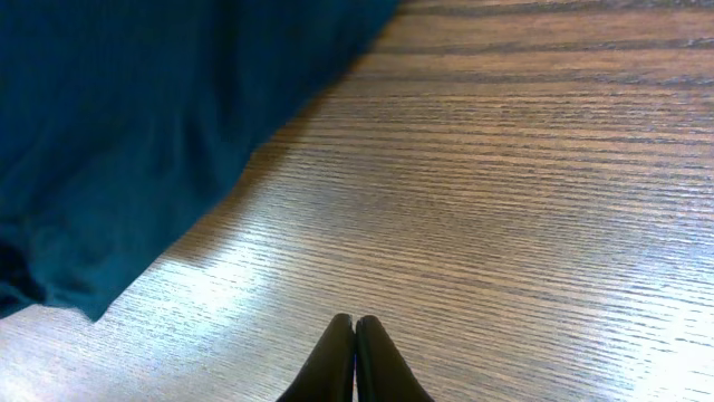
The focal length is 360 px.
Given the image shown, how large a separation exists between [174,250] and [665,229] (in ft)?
0.67

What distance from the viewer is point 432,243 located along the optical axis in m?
0.14

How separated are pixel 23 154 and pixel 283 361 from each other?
167mm

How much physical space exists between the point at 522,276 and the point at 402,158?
0.193 ft

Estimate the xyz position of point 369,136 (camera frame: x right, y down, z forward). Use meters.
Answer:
(0.006, -0.023, 0.135)

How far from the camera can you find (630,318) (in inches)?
4.50

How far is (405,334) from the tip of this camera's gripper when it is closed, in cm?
5.9

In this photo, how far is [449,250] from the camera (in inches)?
5.22

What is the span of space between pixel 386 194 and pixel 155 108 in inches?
4.09

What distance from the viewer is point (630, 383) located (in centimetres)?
11.8

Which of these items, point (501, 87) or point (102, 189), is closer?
point (501, 87)

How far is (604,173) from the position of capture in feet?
0.36

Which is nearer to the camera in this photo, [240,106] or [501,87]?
[501,87]

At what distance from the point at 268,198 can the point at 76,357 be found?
21.2cm

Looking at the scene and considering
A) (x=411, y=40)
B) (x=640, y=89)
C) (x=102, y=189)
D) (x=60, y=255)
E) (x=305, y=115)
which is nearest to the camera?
(x=640, y=89)

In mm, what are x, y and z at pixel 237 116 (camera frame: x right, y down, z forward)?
(-46, -33, 144)

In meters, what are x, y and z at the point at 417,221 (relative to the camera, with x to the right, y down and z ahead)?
(0.024, 0.008, 0.135)

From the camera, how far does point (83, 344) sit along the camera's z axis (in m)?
0.24

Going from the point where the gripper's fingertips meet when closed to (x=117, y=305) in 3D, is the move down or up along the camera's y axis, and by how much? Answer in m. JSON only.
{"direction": "down", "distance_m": 0.029}

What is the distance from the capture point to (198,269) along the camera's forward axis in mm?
185

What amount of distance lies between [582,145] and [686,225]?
0.04 metres

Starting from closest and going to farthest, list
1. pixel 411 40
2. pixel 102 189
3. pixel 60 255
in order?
1. pixel 411 40
2. pixel 102 189
3. pixel 60 255

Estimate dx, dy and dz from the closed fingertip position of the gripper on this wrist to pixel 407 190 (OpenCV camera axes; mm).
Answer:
(20, -38, 39)

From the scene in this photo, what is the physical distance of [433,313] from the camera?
140 millimetres

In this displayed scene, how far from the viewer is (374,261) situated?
5.72 inches

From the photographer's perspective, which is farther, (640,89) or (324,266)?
(324,266)

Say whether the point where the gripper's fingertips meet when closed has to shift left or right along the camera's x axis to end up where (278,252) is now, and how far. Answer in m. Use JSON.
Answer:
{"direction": "left", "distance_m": 0.034}
